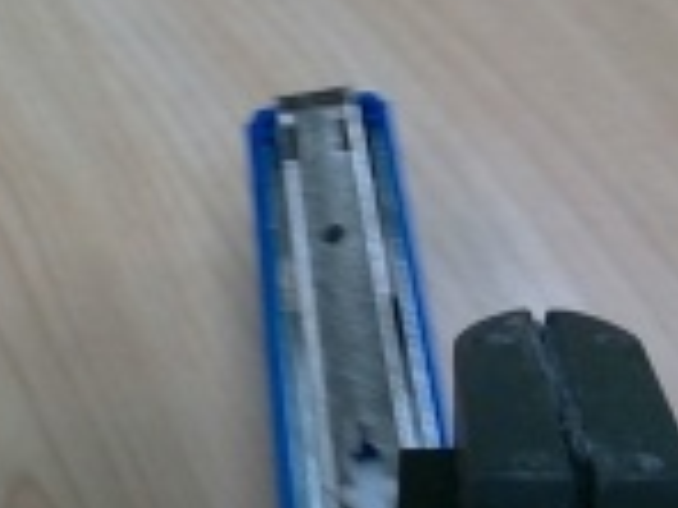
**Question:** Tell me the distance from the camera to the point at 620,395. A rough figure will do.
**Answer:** 8 cm

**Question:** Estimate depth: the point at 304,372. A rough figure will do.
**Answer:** 15 cm

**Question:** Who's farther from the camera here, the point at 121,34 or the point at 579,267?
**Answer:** the point at 121,34

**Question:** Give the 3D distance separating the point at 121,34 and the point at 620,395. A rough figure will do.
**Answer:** 20 cm

